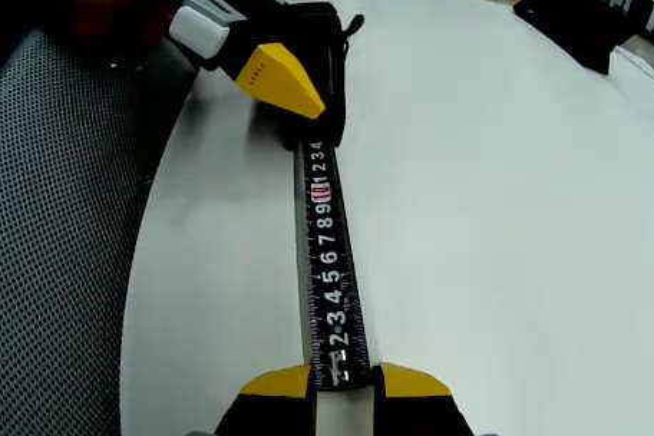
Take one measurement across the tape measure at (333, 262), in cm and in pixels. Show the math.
Physical span ~ 2.3 cm
Edge pixels: (302, 268), (351, 260)
Span in the image = sqrt((351 - 302)**2 + (268 - 260)**2) = 50 px
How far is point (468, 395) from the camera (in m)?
0.12
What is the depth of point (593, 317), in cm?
13.2
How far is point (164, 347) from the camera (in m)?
0.12
